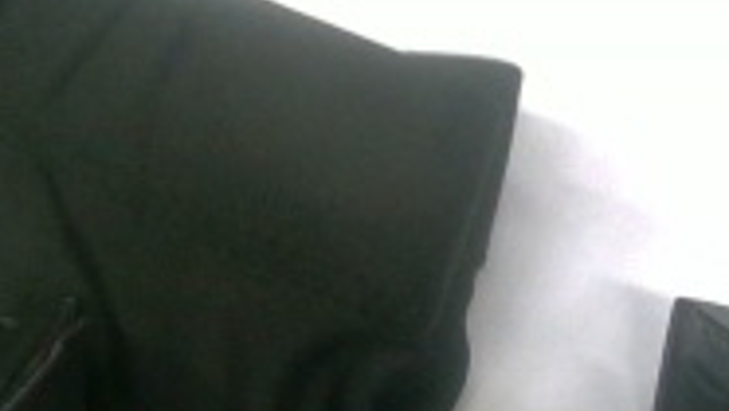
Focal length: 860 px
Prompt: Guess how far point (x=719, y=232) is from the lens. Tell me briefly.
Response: It's about 12.2 centimetres away.

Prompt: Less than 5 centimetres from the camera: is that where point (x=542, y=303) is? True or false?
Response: False.

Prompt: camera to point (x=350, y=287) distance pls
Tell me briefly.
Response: Depth: 11.0 centimetres.

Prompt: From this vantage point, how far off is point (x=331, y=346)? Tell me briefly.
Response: Depth: 10.7 centimetres.

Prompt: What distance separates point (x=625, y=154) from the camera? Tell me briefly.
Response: 12.8 centimetres.

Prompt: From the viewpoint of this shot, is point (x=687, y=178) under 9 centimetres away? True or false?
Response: False.

